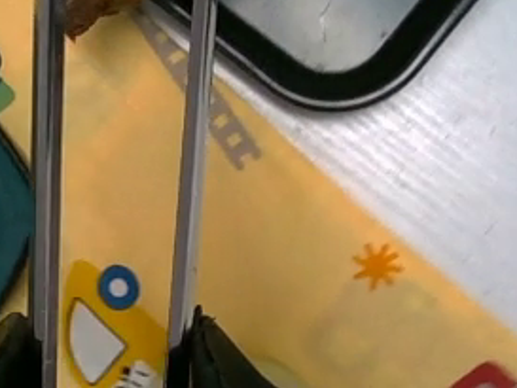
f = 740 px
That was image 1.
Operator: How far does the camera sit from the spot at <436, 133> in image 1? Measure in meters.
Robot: It's roughly 0.311 metres from the lens.
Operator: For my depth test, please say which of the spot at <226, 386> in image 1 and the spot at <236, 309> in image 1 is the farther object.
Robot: The spot at <236, 309> in image 1 is deeper.
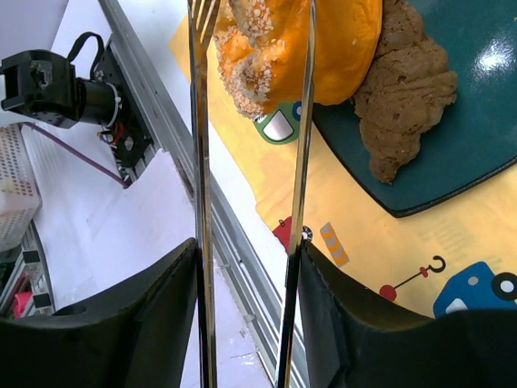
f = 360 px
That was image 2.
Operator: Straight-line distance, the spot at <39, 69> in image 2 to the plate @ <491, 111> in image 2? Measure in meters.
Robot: Somewhere around 0.482 metres.
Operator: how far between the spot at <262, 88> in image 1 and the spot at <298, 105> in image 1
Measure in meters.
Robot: About 0.024 metres.
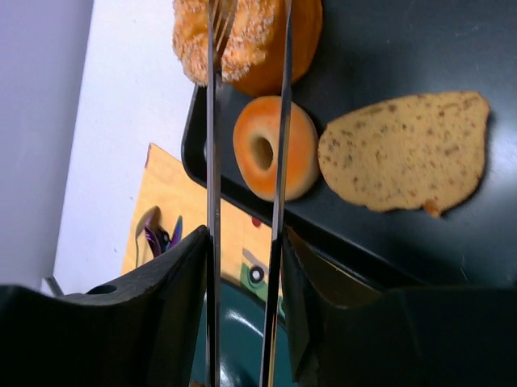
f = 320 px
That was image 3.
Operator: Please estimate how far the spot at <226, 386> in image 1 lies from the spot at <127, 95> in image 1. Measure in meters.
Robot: Looks like 0.230 metres.
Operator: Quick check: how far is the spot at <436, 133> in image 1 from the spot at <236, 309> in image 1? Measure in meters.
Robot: ~0.108 metres
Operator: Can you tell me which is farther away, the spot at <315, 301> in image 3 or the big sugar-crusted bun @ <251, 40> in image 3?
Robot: The big sugar-crusted bun @ <251, 40> in image 3 is farther.
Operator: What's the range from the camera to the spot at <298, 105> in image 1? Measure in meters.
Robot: It's about 0.295 metres away.
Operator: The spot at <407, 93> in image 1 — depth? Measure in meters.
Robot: About 0.311 metres.
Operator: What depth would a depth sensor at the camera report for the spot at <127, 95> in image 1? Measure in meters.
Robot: The depth is 0.316 metres.
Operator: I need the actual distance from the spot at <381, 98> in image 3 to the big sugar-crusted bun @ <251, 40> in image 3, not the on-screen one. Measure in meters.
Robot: About 0.108 metres.
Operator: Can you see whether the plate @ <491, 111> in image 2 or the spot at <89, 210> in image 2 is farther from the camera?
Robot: My answer is the spot at <89, 210> in image 2.
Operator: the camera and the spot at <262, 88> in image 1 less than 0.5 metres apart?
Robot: yes
